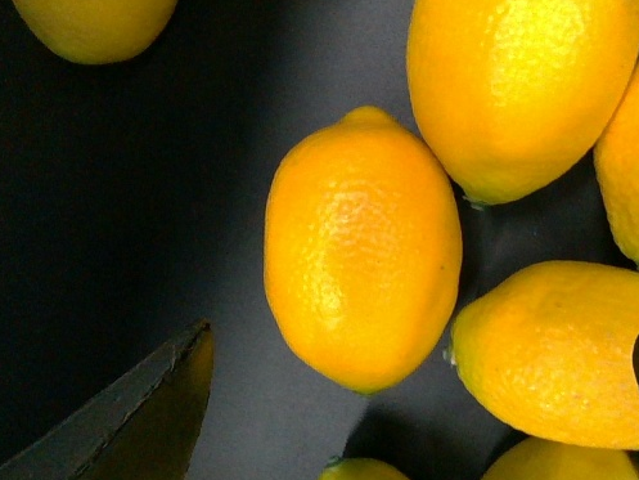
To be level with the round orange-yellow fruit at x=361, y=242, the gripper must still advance 4cm.
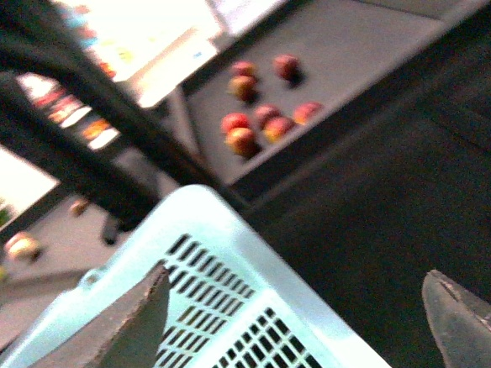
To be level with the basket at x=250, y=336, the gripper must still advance 20cm.
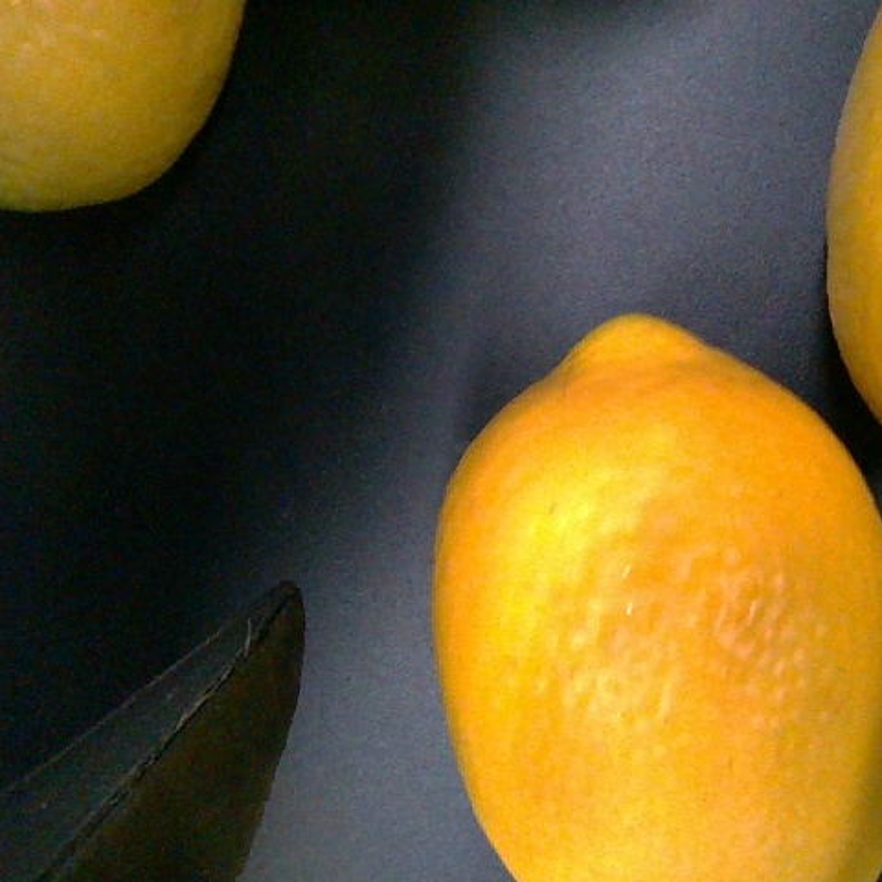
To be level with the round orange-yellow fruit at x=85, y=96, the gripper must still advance 4cm.
